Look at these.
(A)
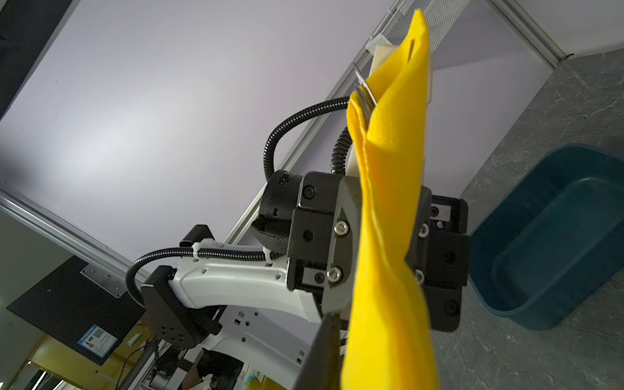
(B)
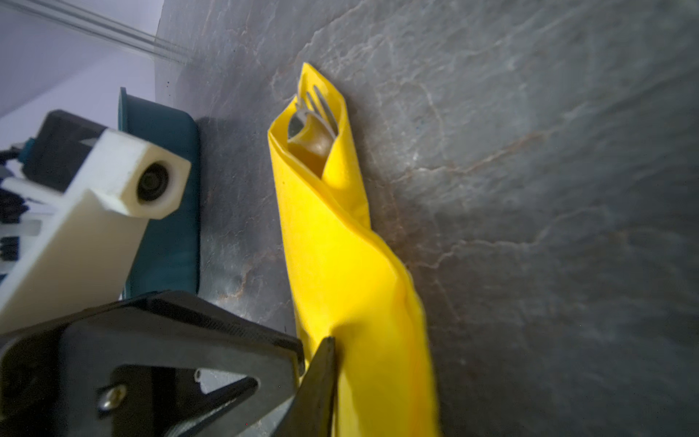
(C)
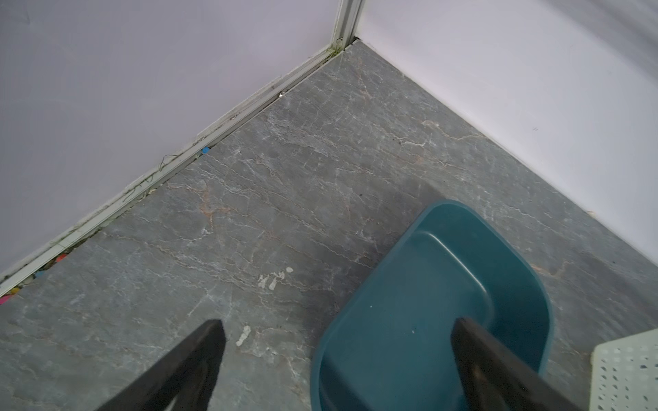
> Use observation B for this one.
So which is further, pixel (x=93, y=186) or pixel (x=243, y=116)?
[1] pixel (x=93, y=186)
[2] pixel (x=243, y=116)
[2]
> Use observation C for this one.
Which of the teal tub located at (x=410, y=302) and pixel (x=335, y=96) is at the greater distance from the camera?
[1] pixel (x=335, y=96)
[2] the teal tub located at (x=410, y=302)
[1]
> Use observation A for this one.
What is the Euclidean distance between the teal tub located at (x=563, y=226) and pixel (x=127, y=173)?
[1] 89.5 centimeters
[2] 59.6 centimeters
[1]
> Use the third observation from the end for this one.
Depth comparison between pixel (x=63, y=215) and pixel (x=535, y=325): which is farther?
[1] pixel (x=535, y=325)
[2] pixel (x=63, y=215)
[2]
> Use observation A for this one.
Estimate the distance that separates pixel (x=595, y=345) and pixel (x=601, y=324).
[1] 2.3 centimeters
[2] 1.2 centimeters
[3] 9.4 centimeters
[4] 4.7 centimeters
[1]
